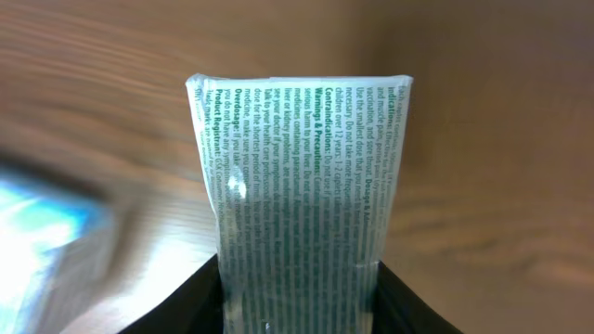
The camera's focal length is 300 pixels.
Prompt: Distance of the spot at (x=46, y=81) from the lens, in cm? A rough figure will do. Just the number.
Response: 25

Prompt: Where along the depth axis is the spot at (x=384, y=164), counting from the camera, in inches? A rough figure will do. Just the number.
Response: 3

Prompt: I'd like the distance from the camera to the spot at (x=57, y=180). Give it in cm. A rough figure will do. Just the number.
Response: 25

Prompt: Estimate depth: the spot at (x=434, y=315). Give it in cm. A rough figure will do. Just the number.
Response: 6

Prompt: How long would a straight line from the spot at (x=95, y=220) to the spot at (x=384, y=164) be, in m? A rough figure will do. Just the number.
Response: 0.27

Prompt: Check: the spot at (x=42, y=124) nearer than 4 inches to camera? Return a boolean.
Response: false

